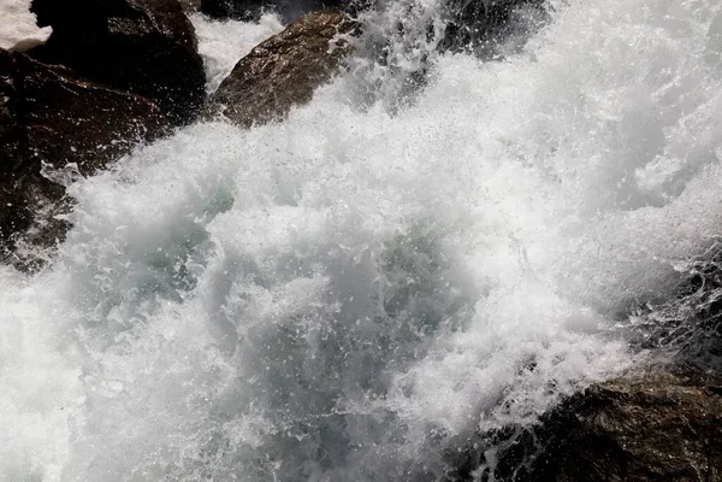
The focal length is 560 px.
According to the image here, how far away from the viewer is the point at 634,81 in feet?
15.5

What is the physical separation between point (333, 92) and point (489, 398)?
147 inches

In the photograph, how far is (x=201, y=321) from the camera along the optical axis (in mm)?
4340

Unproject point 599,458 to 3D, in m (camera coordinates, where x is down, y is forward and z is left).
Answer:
(1.16, 3.00, -1.28)

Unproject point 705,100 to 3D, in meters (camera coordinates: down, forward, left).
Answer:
(-1.09, 4.33, -2.67)

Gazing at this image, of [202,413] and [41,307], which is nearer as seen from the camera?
[202,413]

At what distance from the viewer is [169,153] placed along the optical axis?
5.66 m

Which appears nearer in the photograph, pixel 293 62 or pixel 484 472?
pixel 484 472

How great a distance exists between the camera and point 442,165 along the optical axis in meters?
4.71

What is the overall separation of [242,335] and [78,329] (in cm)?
157

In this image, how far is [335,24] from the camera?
630 cm

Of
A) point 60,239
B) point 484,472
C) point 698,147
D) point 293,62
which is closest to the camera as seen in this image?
point 484,472

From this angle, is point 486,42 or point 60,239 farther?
point 486,42

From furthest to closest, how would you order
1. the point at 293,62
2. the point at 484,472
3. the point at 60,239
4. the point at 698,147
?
the point at 293,62
the point at 60,239
the point at 698,147
the point at 484,472

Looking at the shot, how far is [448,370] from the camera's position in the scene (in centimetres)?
372

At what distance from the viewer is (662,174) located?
13.8 feet

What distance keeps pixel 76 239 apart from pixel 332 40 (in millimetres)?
3361

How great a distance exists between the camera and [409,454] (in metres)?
3.55

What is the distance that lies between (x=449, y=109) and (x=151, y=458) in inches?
157

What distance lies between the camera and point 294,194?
484 centimetres

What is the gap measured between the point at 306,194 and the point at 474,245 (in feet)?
4.81

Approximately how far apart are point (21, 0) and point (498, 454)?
693 centimetres

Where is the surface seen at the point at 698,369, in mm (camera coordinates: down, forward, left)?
(726, 3168, -1912)
